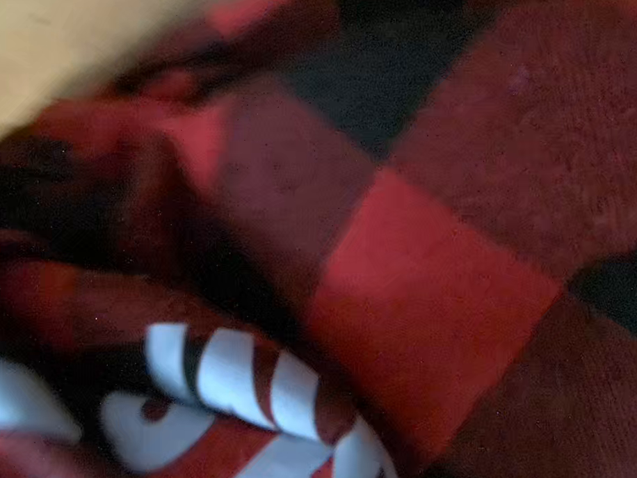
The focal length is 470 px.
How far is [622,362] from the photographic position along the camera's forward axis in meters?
0.085

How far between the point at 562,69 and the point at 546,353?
0.049 m

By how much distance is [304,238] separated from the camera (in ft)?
0.331

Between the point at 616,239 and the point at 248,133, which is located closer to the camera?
the point at 616,239

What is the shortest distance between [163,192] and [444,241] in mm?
67

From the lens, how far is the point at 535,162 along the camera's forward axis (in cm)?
8.8

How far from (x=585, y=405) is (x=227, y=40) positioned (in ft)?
0.440

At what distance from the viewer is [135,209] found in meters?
0.113

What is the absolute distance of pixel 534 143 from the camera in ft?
0.288

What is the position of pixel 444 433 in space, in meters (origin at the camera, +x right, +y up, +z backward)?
(0.026, -0.038, -0.094)

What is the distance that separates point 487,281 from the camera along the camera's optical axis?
9.0 centimetres

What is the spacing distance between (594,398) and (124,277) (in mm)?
96

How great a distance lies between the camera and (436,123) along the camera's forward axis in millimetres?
92

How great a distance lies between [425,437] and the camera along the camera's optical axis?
0.095 meters

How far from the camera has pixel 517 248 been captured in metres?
0.089

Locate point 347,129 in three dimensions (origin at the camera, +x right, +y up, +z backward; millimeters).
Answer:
(6, 20, -97)

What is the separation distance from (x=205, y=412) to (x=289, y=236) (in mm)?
38

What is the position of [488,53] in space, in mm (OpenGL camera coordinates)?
(32, 32, -90)
